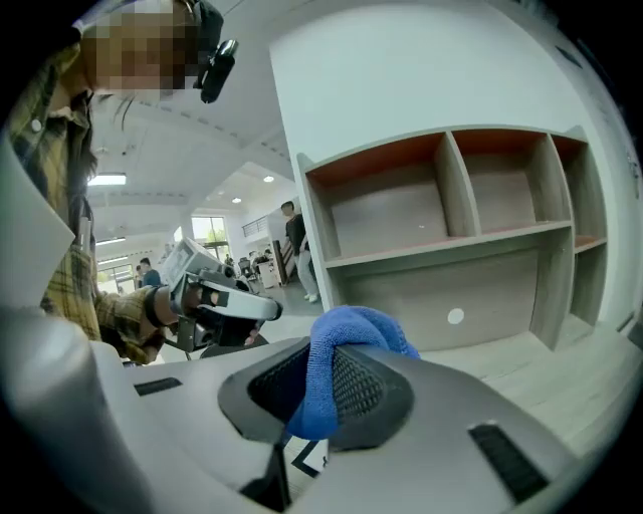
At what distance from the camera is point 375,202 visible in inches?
14.86

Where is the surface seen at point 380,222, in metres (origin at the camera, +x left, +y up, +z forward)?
(-0.156, 0.100, 0.382)

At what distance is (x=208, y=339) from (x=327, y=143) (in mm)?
556

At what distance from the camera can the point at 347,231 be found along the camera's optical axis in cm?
42.0

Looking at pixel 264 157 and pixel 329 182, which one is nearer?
pixel 329 182

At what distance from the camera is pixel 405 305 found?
1.277 feet

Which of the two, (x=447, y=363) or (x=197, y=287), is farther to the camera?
(x=447, y=363)

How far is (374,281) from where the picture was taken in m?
0.411

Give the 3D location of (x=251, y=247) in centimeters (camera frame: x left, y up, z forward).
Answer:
(193.5, 34.8, 395.7)

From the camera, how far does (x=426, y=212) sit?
331 mm

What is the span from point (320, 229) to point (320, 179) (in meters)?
0.133

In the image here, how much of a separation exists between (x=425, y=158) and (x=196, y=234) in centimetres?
444.6

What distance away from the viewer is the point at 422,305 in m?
0.370

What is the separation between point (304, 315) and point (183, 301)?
210.3cm

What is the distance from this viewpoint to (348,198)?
403 mm

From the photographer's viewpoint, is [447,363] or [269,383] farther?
[447,363]

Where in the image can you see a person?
(296, 244)

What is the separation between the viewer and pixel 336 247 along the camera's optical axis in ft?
1.324
